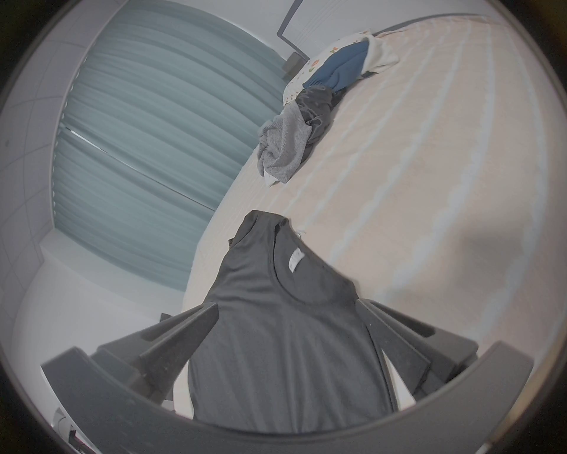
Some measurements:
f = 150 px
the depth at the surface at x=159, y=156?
46.0 inches
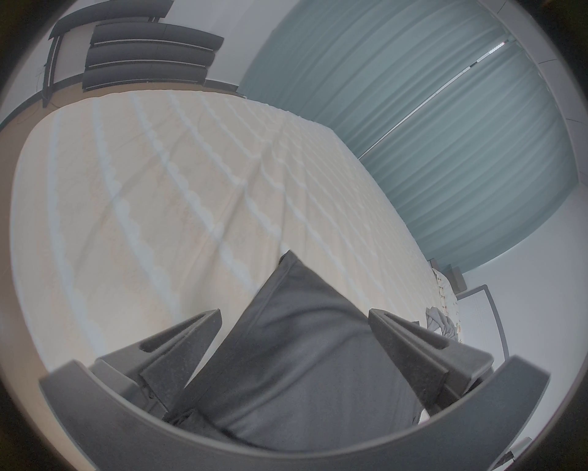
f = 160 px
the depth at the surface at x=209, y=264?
5.8 inches
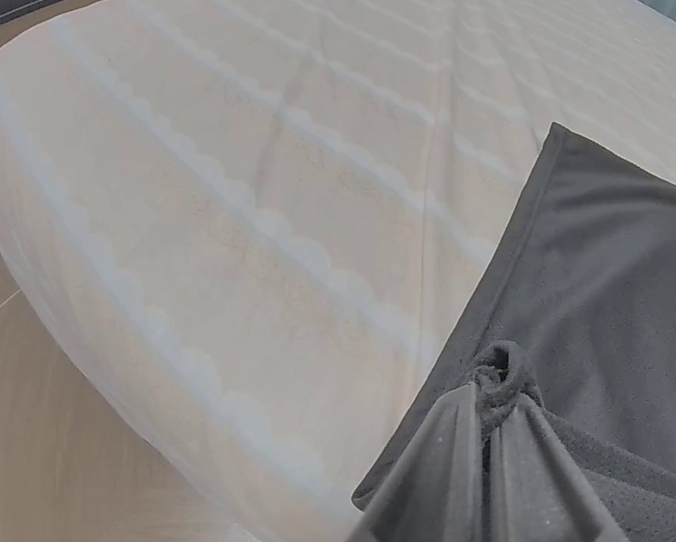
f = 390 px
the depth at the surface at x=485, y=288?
8.0 inches
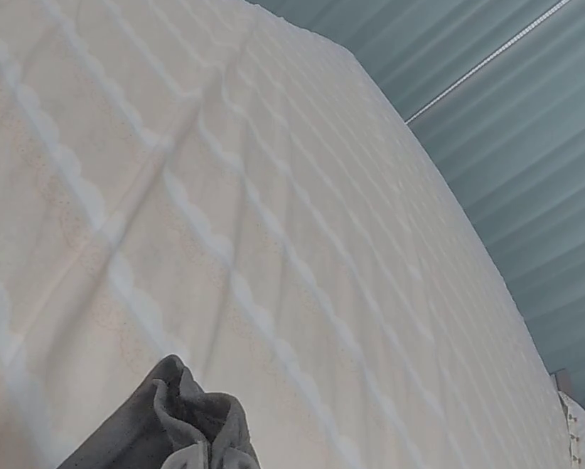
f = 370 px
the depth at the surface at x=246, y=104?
15.6 inches
